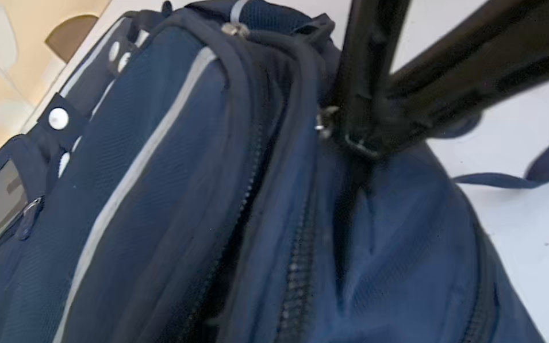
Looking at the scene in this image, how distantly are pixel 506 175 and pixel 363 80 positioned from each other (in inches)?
8.23

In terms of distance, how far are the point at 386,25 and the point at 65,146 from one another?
25.5 centimetres

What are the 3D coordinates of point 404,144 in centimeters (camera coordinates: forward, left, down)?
(10.9, -3.4, -0.7)

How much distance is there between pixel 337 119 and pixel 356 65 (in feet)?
0.058

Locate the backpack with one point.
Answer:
[150, 240]

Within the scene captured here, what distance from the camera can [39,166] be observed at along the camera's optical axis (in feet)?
0.853

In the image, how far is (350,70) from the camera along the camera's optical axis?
92 mm

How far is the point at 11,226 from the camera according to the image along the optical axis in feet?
0.799

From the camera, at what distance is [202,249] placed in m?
0.102

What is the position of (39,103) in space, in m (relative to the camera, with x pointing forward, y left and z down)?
(0.496, 0.329, -0.090)

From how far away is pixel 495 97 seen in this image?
93mm

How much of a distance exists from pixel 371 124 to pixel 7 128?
1.709ft

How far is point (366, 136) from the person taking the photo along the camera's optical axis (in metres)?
0.106

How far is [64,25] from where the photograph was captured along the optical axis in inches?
20.68

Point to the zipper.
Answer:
[295,253]

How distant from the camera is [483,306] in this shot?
12.8 cm
